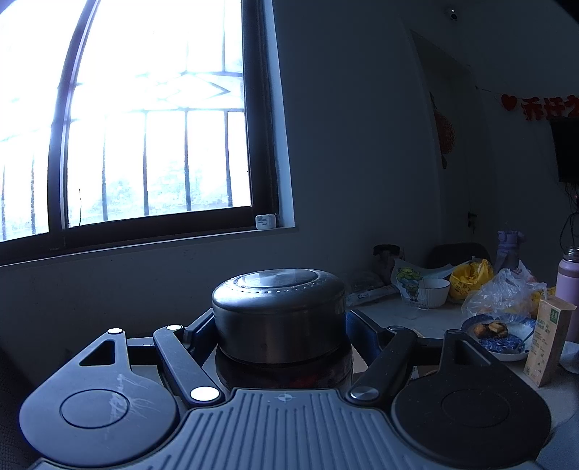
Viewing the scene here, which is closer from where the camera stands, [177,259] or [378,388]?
[378,388]

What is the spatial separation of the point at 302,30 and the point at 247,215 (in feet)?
2.557

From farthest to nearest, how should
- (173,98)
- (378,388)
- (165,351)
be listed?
1. (173,98)
2. (165,351)
3. (378,388)

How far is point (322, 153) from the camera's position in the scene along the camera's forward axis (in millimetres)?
845

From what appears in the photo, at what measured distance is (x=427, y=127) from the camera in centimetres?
112.6

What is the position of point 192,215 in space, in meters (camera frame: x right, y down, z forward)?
(-0.286, -0.119, 0.800)

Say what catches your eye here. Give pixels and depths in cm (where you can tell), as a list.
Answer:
- carton [546, 344]
- steel container [279, 289]: 10.5 cm
- pink bottle [568, 282]

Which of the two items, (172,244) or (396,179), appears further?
(396,179)

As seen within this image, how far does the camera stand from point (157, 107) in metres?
0.748

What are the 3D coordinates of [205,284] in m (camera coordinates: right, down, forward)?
(-0.212, 0.083, 0.696)

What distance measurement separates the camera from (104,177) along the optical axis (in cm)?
69.5

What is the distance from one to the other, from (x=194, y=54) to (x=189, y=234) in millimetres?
697

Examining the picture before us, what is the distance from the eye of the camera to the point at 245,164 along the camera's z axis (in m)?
0.907

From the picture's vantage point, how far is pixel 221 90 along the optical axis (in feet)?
2.748

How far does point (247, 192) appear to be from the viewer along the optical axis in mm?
918

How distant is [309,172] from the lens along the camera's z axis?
0.827 meters

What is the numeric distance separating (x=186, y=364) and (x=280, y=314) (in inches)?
1.46

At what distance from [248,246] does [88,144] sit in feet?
2.109
